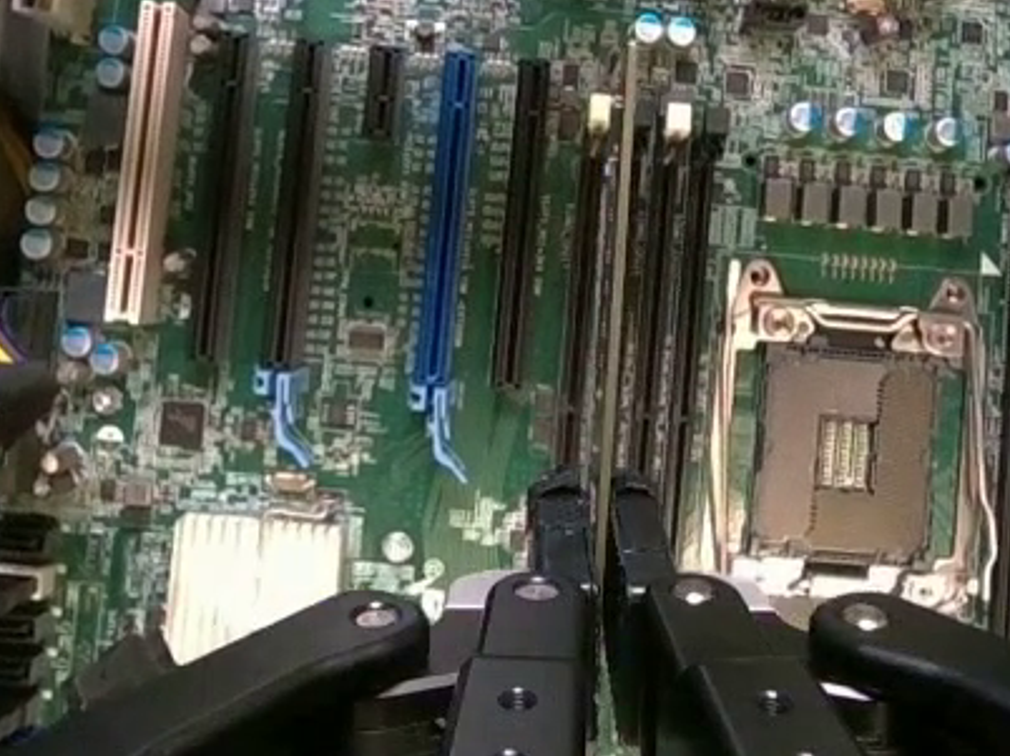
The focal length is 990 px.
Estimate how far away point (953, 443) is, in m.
0.276
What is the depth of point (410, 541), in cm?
27.0
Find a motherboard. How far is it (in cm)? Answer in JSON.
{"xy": [423, 212], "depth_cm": 27.5}
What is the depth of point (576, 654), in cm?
9.6
